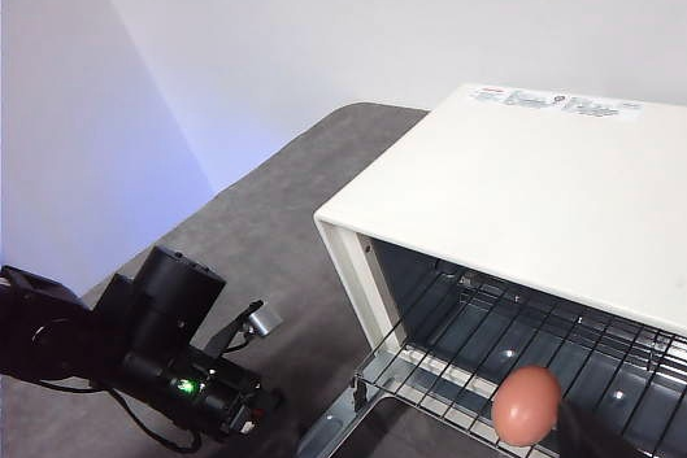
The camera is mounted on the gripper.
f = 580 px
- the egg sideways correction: Right 6.2 centimetres
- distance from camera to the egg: 37.1 centimetres
